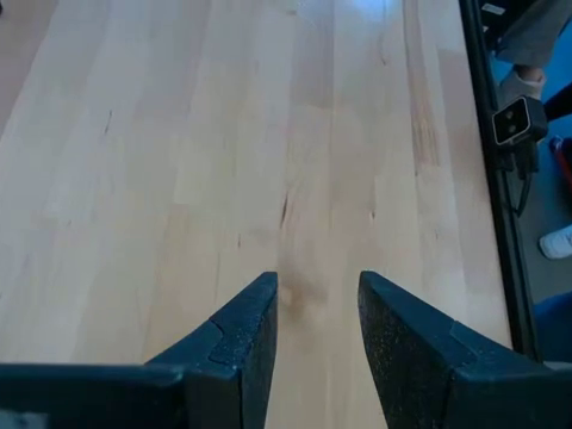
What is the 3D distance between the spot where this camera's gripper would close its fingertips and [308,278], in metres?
0.23

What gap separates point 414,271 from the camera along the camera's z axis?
1.194ft

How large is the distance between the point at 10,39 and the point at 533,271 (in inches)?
22.02

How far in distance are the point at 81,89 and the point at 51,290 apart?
17.9 centimetres

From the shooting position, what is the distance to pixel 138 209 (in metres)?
0.31

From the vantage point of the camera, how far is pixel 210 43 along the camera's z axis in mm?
400

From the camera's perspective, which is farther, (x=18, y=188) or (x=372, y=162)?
(x=372, y=162)

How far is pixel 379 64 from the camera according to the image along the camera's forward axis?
457 mm

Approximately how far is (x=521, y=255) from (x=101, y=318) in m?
0.40

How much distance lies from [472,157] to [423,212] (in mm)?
108

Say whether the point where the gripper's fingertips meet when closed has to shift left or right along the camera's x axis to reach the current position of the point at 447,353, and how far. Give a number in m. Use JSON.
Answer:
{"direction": "right", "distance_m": 0.017}

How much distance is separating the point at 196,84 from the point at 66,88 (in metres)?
0.12

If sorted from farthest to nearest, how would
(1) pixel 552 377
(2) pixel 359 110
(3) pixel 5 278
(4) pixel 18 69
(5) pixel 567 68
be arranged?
(5) pixel 567 68
(2) pixel 359 110
(4) pixel 18 69
(3) pixel 5 278
(1) pixel 552 377

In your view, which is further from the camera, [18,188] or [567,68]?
[567,68]

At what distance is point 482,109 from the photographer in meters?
0.47

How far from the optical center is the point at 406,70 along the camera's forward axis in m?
0.47

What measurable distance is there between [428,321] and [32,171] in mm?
328

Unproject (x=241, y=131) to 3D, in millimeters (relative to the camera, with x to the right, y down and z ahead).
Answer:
(-43, -79, 369)

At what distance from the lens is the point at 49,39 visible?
351 mm

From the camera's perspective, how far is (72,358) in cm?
26.2

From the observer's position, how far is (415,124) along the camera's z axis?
1.432 feet

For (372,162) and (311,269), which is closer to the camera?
(311,269)

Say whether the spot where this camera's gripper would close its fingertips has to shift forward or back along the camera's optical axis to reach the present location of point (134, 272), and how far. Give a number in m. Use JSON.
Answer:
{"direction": "forward", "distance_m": 0.186}

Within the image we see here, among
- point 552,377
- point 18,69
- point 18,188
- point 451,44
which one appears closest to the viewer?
point 552,377

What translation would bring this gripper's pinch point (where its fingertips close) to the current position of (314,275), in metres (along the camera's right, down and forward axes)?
(0.015, 0.033, 0.225)

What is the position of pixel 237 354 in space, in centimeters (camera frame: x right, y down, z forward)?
(-0.8, 2.2, 6.1)

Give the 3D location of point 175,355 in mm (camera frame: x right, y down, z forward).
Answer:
(-18, 22, 61)
